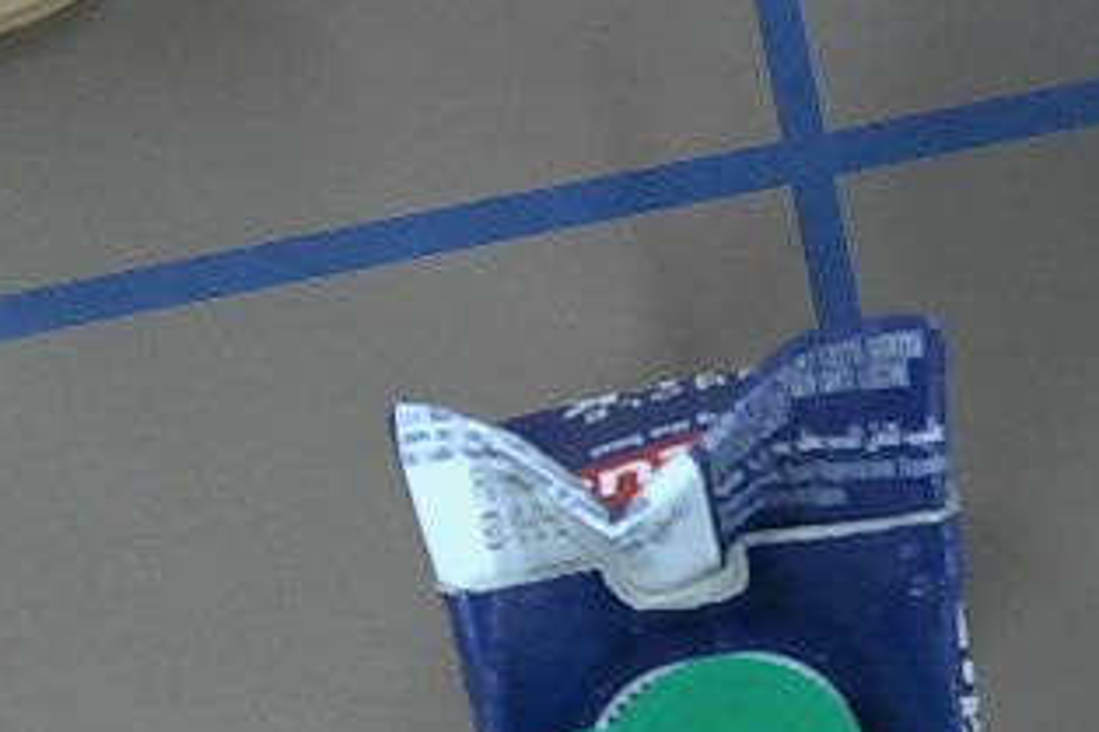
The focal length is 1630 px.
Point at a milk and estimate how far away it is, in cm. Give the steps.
Pixel: (733, 705)
Endpoints: (476, 716), (965, 627)
Size in the image = √((965 − 476)² + (716 − 627)²) = 497 px
Physical size ≈ 5.4 cm
Depth = focal length × physical size / size in the image = 1630 × 5.4 / 497 = 17.7 cm
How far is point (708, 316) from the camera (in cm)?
37.1
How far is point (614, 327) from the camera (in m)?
0.371
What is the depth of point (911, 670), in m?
0.181
